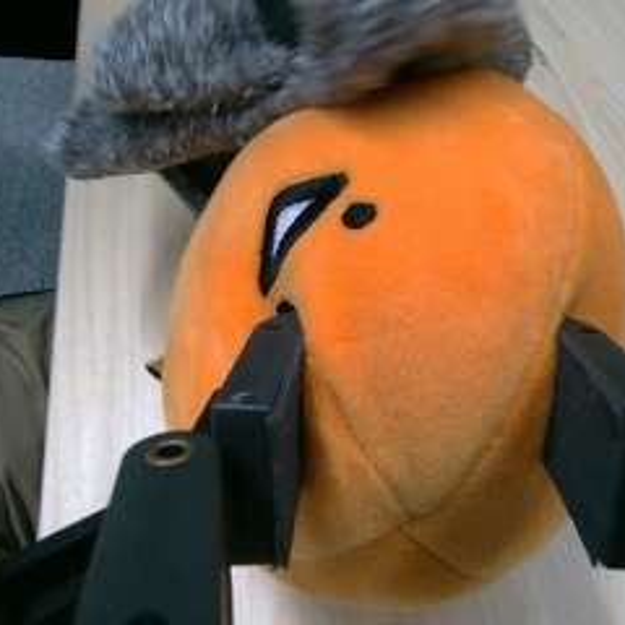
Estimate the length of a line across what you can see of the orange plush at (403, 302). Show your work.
Actual size ≈ 10.4 cm
Edge pixels: (303, 586), (485, 70)
Size in pixels = √((485 − 303)² + (586 − 70)²) = 547 px
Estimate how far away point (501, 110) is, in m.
0.104
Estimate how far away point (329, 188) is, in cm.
10.1
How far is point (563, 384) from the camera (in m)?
0.084
